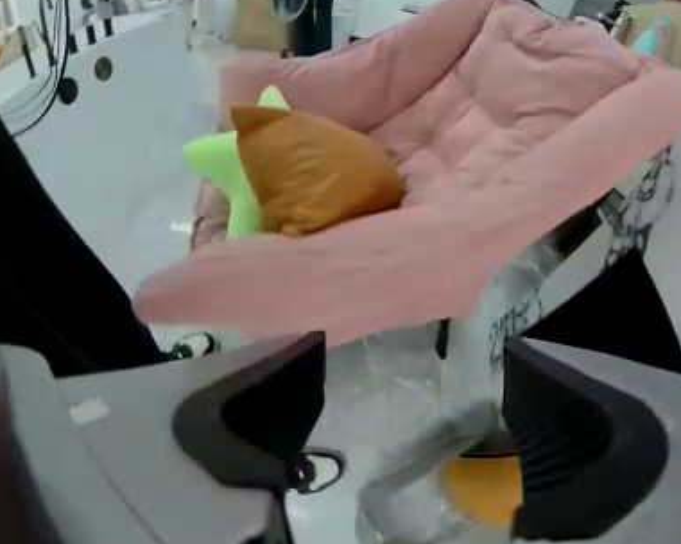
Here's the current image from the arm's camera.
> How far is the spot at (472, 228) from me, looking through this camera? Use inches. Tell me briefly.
In camera coordinates, the spot at (472, 228) has a depth of 9.3 inches.
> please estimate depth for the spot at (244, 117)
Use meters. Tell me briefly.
The range from the camera to the spot at (244, 117) is 0.296 meters.
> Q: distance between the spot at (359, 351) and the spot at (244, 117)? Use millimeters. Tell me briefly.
From the spot at (359, 351) to the spot at (244, 117) it is 675 millimeters.
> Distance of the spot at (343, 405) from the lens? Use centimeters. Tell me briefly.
Along the camera's viewing axis, the spot at (343, 405) is 73.1 centimeters out.
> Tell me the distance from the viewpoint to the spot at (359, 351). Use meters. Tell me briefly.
The spot at (359, 351) appears at a camera distance of 0.802 meters.
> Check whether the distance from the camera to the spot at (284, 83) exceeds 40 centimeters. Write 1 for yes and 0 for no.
1
